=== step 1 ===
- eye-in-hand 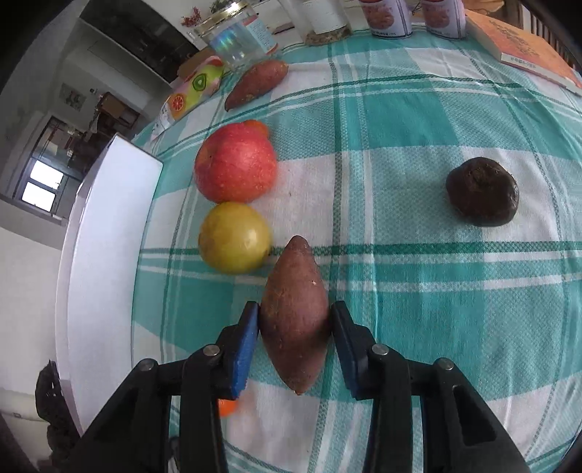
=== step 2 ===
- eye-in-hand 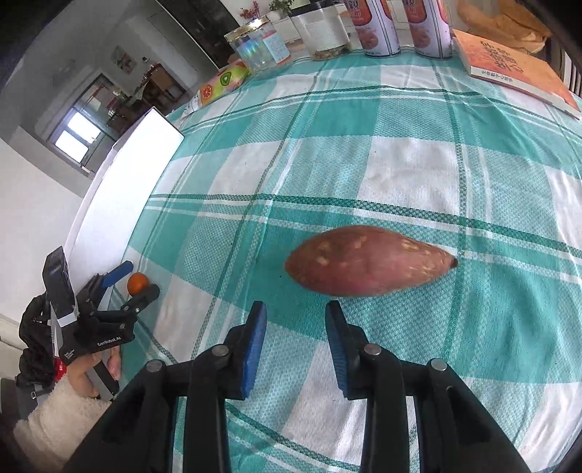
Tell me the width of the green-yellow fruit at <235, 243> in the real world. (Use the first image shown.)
about 48 mm
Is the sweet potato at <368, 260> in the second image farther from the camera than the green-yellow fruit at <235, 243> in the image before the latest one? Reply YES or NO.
NO
